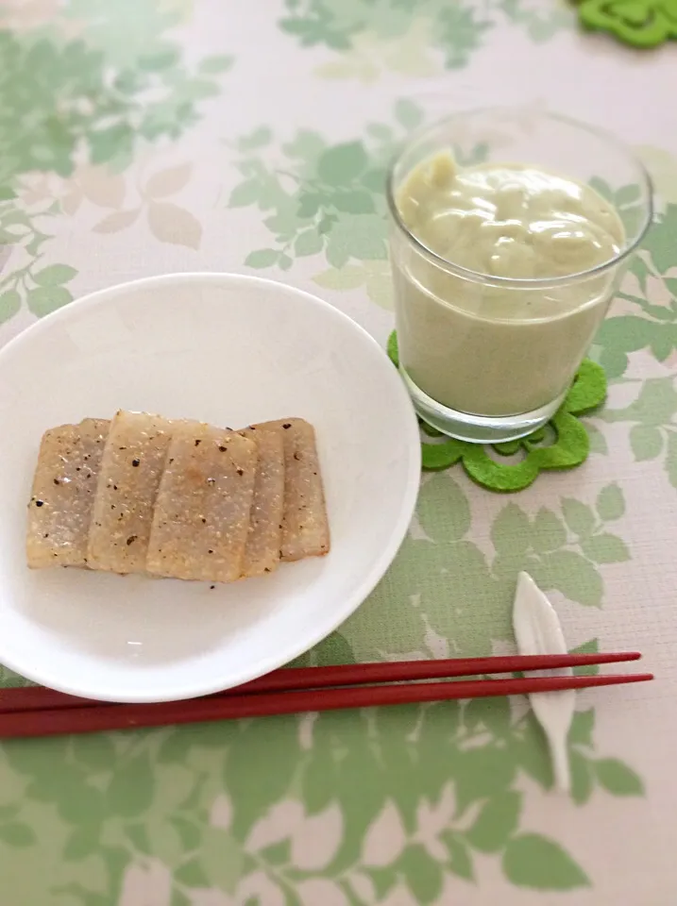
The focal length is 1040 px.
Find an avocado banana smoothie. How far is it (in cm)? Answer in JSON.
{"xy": [499, 285], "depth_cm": 31.8}
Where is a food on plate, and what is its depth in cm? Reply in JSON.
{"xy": [177, 496], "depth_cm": 33.8}
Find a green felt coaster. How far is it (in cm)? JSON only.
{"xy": [533, 446], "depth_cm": 38.2}
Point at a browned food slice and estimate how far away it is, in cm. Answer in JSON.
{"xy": [203, 505], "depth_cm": 33.8}
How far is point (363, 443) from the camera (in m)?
0.360
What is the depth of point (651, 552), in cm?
36.0
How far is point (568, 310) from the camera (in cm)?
33.2
